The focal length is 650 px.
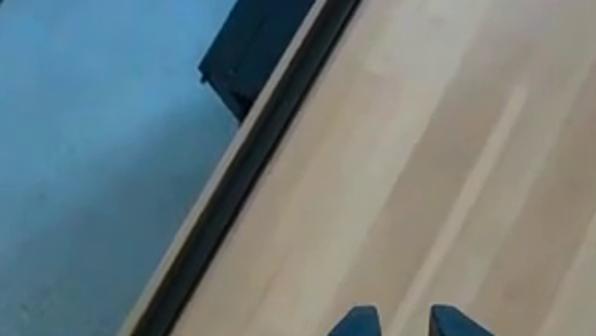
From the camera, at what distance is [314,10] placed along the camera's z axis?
55.0cm

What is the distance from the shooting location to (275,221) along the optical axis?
0.505m

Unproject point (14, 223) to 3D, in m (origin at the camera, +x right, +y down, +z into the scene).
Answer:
(-0.646, 0.130, 1.506)

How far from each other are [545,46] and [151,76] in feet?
3.927

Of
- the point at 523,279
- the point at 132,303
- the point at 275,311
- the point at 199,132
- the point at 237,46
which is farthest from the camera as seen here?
the point at 199,132

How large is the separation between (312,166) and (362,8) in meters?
0.144

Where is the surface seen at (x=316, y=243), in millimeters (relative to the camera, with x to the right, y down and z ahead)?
(15, 58, 492)

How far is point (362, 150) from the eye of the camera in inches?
20.08

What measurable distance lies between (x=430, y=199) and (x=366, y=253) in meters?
0.063

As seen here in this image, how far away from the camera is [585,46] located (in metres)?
0.500

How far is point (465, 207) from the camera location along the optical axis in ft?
1.565

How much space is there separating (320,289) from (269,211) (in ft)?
0.246

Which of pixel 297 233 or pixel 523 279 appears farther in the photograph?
pixel 297 233

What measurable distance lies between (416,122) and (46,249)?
1181mm

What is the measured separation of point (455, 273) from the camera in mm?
462

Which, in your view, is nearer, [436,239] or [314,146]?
[436,239]

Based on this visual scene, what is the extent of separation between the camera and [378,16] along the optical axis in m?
0.546

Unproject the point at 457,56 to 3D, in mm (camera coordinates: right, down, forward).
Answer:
(129, -89, 519)

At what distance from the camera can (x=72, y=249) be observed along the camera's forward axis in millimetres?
1452

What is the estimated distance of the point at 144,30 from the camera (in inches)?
63.80

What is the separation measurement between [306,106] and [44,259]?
111.6 cm

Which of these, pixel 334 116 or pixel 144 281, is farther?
pixel 144 281

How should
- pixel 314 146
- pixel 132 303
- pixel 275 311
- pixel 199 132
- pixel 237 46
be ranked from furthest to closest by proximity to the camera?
pixel 199 132
pixel 132 303
pixel 237 46
pixel 314 146
pixel 275 311
